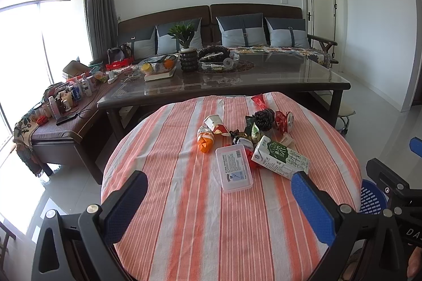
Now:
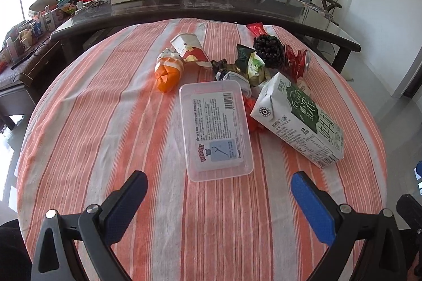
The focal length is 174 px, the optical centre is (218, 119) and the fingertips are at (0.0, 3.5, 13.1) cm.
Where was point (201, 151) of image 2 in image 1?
[228, 177]
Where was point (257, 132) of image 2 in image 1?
[258, 168]
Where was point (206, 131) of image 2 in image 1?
[229, 168]
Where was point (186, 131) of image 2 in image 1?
[220, 171]
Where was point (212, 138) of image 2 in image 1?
[232, 171]
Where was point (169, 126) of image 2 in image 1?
[210, 170]
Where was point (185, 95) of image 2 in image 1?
[218, 153]
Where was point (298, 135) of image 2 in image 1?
[276, 165]
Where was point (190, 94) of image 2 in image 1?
[220, 152]
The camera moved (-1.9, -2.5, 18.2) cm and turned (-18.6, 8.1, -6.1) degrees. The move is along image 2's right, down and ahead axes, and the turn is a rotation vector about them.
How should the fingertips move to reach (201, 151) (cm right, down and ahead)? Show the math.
Match in image 1: (228, 177)
Lens distortion: too large to triangulate
Depth ≈ 14.2 cm
Right of the camera = (x - centre x) * depth / focal length = (201 - 218) * 14.2 / 174 = -1.4 cm
Down from the camera = (y - centre y) * depth / focal length = (151 - 119) * 14.2 / 174 = 2.6 cm
Offset = (right, down, depth) - fingertips = (-1.4, 2.6, 14.2) - (0.0, 3.5, 13.1) = (-1.4, -0.9, 1.1) cm
Is that point where the fingertips would close? maybe
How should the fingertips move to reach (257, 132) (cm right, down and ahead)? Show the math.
Match in image 1: (258, 168)
Lens distortion: too large to triangulate
Depth ≈ 20.8 cm
Right of the camera = (x - centre x) * depth / focal length = (257 - 218) * 20.8 / 174 = 4.7 cm
Down from the camera = (y - centre y) * depth / focal length = (132 - 119) * 20.8 / 174 = 1.6 cm
Offset = (right, down, depth) - fingertips = (4.7, 1.6, 20.8) - (0.0, 3.5, 13.1) = (4.7, -1.9, 7.7) cm
Is that point where the fingertips would close? no
